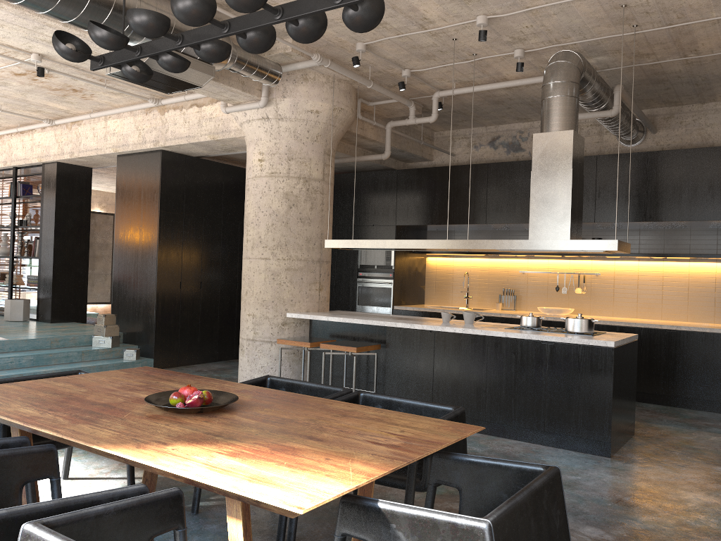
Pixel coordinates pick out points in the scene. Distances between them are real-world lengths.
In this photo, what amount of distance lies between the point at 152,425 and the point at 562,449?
382cm

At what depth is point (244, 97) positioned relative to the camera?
690 cm

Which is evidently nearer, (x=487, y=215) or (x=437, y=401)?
(x=437, y=401)

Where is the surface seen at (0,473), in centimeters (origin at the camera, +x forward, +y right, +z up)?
(233, -135, -76)

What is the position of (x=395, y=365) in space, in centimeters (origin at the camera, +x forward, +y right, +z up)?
(622, 35, -94)

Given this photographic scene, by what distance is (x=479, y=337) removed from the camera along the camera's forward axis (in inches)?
226

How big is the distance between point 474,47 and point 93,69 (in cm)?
416

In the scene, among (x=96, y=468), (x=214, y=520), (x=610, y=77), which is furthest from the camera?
(x=610, y=77)

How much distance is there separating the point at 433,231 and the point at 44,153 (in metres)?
6.37

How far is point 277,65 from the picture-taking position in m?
6.26

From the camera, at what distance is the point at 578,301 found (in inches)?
351

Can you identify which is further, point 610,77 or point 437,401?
point 610,77

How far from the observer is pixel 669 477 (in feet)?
15.2

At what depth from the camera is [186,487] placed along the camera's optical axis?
160 inches

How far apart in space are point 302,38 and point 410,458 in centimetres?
188

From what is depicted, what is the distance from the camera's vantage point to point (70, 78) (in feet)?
24.8

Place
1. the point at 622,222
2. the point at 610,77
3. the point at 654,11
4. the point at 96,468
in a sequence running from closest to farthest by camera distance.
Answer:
the point at 96,468 < the point at 654,11 < the point at 610,77 < the point at 622,222

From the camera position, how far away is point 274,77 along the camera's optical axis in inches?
246

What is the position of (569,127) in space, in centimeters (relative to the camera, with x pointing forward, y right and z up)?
(569, 191, 130)

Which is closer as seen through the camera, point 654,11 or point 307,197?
point 654,11

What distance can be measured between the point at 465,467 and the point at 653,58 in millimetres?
5686

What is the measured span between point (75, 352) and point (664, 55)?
7.66 metres

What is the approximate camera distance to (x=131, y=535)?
1897 mm
